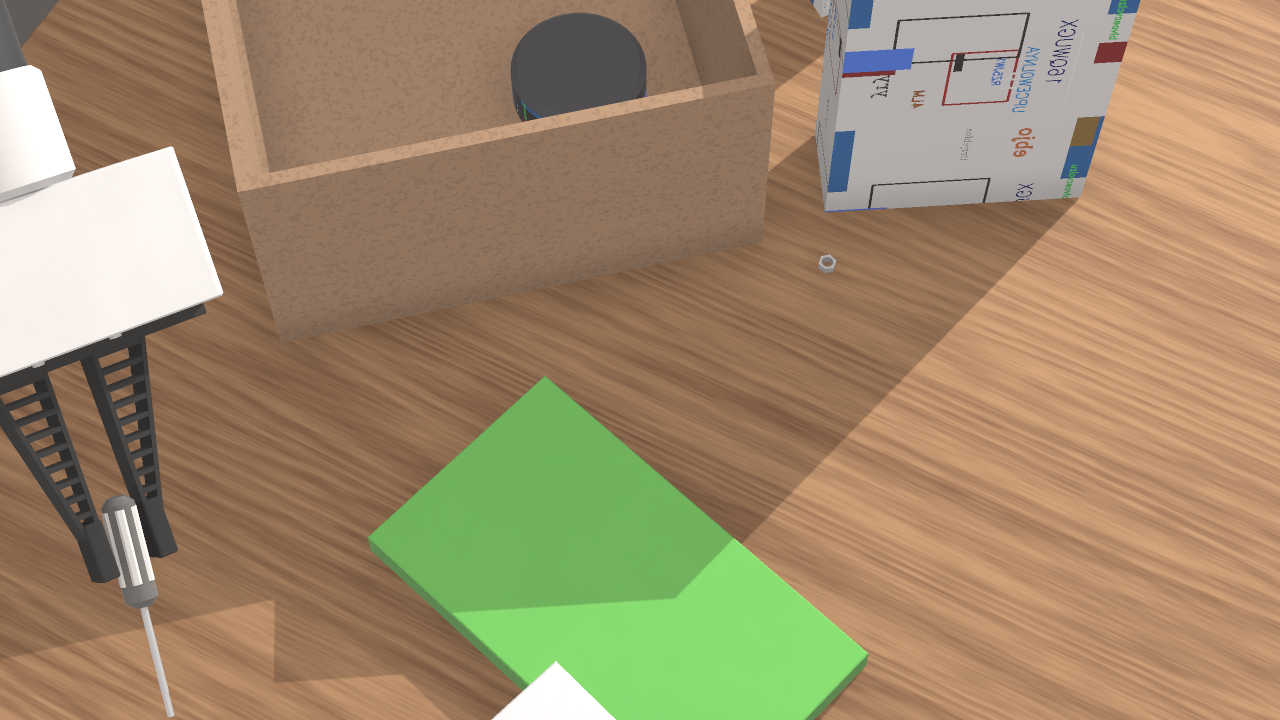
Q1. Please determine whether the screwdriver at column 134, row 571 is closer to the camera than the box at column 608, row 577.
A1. Yes

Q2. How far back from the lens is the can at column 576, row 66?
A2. 1.46 m

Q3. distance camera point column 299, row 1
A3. 1.53 m

